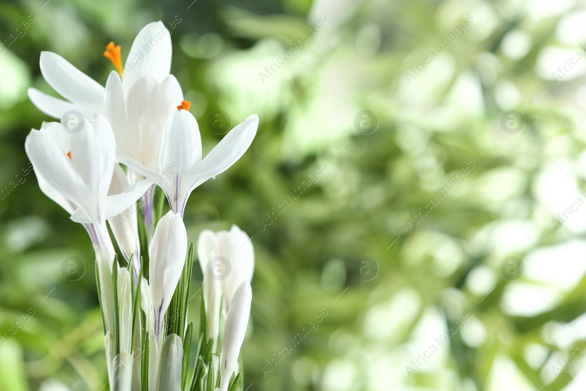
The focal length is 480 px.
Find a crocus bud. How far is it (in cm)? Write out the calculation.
Position in the image: (166, 264)
Edge pixels: (157, 339), (172, 212)
Apparent size = √((172 - 157)² + (339 - 212)²) = 128 px
Actual size ≈ 4.2 cm
Depth = focal length × actual size / apparent size = 480 × 4.2 / 128 = 15.8 cm
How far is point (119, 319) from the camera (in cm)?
16.2
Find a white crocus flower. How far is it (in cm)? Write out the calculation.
Position in the image: (118, 97)
Edge pixels: (29, 89), (181, 92)
Apparent size = √((181 - 29)² + (92 - 89)²) = 152 px
Actual size ≈ 5.5 cm
Depth = focal length × actual size / apparent size = 480 × 5.5 / 152 = 17.4 cm
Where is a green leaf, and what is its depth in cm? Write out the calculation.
Position in the image: (115, 306)
Edge pixels: (114, 256), (117, 354)
Apparent size = √((117 - 114)² + (354 - 256)²) = 98 px
Actual size ≈ 3.3 cm
Depth = focal length × actual size / apparent size = 480 × 3.3 / 98 = 16.2 cm
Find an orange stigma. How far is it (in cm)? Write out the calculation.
Position in the image: (114, 56)
Edge pixels: (109, 43), (121, 77)
Apparent size = √((121 - 109)² + (77 - 43)²) = 36 px
Actual size ≈ 1.3 cm
Depth = focal length × actual size / apparent size = 480 × 1.3 / 36 = 17.3 cm
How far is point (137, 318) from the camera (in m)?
0.17
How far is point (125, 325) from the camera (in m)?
0.16
